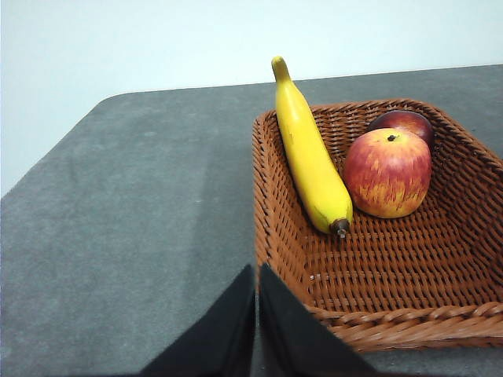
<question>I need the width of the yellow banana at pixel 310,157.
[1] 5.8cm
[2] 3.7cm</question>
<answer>[2]</answer>
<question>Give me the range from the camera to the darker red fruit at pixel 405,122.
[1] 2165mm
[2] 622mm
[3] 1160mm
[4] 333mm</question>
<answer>[4]</answer>
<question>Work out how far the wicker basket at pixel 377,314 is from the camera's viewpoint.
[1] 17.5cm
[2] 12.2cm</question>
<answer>[1]</answer>
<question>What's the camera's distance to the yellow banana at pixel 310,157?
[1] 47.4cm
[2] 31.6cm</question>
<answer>[2]</answer>
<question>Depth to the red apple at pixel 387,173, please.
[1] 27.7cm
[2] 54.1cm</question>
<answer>[1]</answer>
